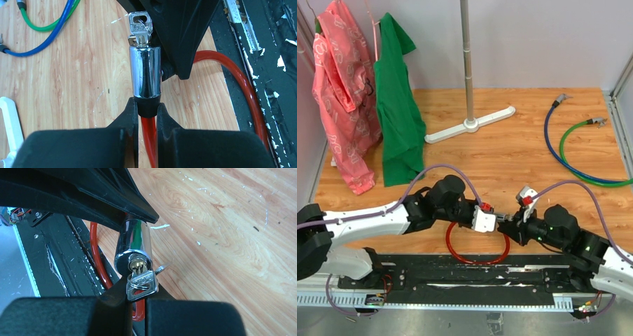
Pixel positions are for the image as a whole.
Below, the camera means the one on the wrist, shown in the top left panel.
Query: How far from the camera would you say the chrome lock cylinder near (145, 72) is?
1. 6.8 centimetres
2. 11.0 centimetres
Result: 2
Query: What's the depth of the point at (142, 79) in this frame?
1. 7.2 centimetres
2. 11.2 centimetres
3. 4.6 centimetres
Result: 2
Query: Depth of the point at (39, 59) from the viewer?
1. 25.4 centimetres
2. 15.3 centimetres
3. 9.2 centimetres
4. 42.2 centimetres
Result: 4
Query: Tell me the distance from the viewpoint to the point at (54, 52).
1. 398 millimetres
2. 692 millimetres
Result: 1
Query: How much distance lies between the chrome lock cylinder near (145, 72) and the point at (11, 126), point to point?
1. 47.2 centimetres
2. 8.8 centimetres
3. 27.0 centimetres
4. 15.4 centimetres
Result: 1
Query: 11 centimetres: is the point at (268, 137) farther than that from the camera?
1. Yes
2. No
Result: 1
